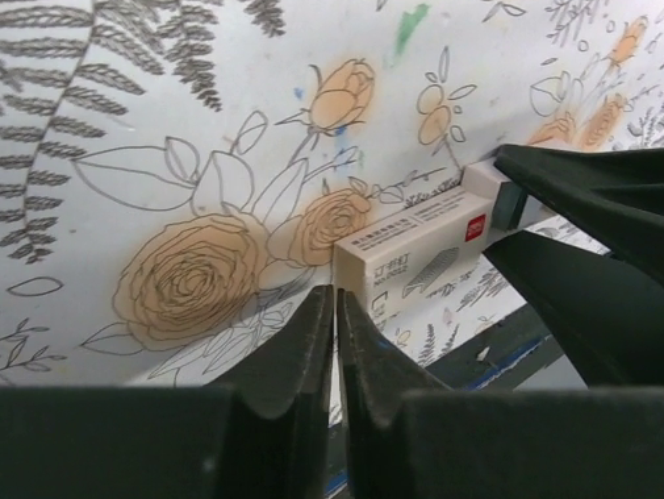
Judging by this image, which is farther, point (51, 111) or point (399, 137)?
point (399, 137)

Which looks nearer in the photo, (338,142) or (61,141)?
(61,141)

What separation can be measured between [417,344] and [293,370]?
6.20 inches

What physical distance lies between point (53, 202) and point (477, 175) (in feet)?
0.413

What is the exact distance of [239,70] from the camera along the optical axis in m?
0.101

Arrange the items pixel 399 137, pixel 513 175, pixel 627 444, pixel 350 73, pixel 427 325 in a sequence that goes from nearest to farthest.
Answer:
pixel 627 444
pixel 350 73
pixel 399 137
pixel 513 175
pixel 427 325

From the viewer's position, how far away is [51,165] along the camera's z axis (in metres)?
0.090

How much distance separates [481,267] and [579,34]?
0.335ft

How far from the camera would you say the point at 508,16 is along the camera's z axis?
142 mm

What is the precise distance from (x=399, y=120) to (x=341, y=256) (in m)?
0.042

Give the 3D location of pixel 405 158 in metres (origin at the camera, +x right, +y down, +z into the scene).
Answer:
(0.022, -0.027, 0.150)

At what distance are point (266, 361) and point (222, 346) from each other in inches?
2.44

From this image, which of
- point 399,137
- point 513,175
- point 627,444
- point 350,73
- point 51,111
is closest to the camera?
point 627,444

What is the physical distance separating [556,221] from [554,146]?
0.059 meters

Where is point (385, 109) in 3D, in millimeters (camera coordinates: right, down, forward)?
(14, -36, 133)

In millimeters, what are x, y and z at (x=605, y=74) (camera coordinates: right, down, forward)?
(107, -68, 197)

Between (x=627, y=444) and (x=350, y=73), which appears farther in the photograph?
(x=350, y=73)

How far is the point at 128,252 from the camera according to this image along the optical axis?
110mm

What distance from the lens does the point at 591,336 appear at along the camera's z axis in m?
0.151

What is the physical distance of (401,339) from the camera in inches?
8.66

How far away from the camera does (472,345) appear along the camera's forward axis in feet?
0.964

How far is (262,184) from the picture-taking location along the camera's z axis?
0.122 meters

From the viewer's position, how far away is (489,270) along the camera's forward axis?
9.37 inches
